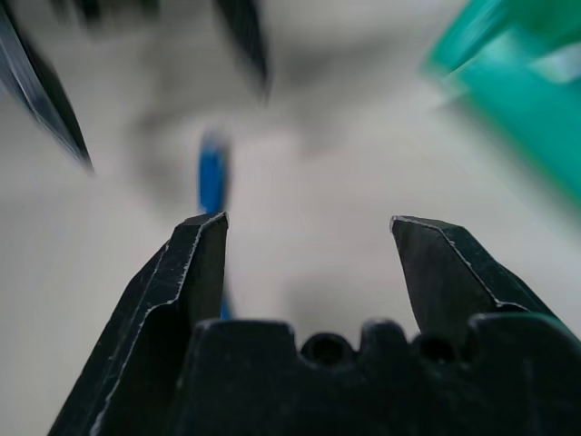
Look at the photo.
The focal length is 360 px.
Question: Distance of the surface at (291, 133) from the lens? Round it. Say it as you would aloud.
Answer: Seventeen centimetres

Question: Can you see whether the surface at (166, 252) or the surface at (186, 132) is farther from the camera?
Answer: The surface at (186, 132)

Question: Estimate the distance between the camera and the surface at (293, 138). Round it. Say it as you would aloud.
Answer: Seventeen centimetres

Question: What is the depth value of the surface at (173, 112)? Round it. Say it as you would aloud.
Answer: Eighteen centimetres

